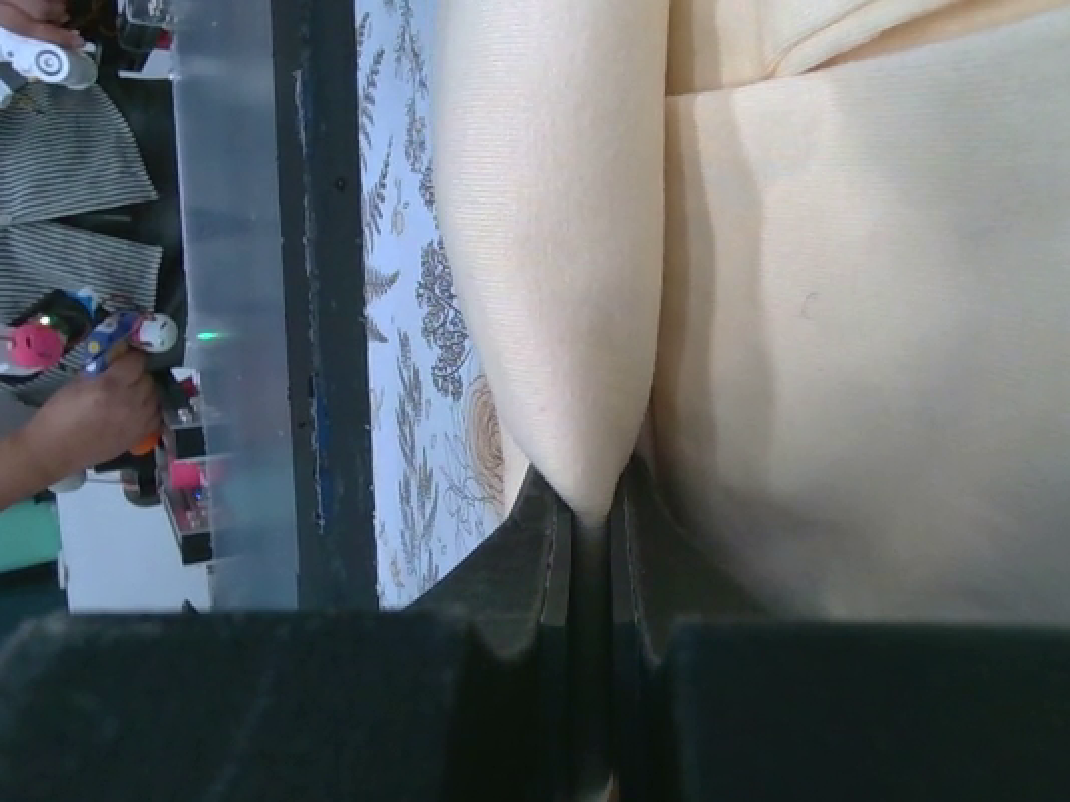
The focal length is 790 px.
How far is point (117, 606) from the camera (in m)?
2.010
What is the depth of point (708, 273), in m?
0.125
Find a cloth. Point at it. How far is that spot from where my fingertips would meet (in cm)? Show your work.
Where the fingertips would meet: pixel (598, 475), depth: about 14.9 cm
Cloth: pixel (55, 155), depth: about 85.2 cm
Forward = object depth - fingertip depth = 85.2 - 14.9 = 70.3 cm
Right of the fingertips: about -60.1 cm
Down from the fingertips: about -25.8 cm
Straight-line distance = sqrt(forward^2 + right^2 + down^2) = sqrt(70.3^2 + (-60.1)^2 + (-25.8)^2) = 96.0 cm
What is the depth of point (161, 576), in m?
2.045
